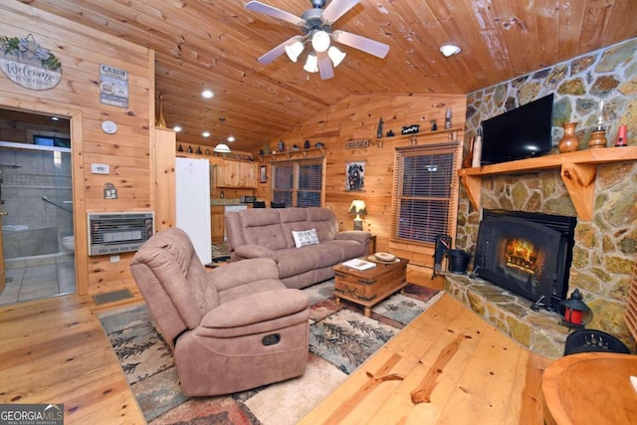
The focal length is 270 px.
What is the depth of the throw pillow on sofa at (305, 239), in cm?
390.0
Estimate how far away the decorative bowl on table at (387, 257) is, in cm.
314.5
